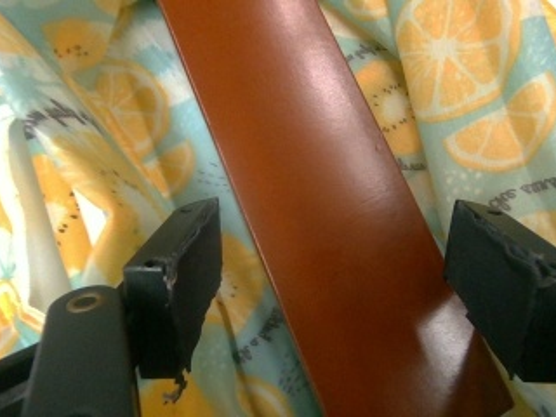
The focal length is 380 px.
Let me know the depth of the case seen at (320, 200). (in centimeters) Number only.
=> 10
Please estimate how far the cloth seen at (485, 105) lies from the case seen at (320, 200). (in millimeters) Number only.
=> 60
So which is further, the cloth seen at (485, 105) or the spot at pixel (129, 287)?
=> cloth seen at (485, 105)
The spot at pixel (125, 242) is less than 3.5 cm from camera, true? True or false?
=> false
